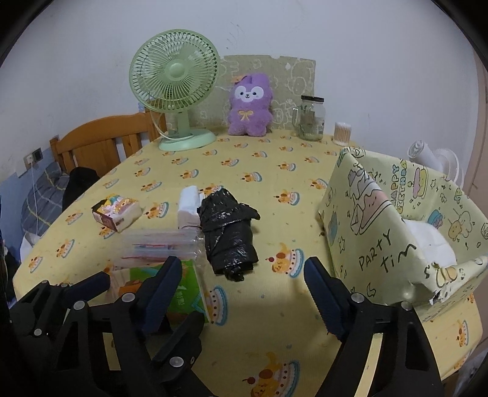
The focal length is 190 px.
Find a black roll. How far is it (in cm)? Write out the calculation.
Pixel: (229, 241)
Edges: (204, 238), (252, 231)
Span in pixels = √((252 - 204)² + (238 - 231)²) = 49 px
Actual span ≈ 4.6 cm
Distance from the camera = focal length · actual span / span in pixels = 190 · 4.6 / 49 = 17.8 cm
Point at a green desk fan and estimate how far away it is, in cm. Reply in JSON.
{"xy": [174, 88], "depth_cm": 33.2}
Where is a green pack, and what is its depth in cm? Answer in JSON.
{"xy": [183, 293], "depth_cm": 11.8}
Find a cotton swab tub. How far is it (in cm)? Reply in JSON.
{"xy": [341, 132], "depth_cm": 48.5}
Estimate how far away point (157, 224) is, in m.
0.224
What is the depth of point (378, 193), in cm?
9.4
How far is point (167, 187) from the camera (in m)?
0.300
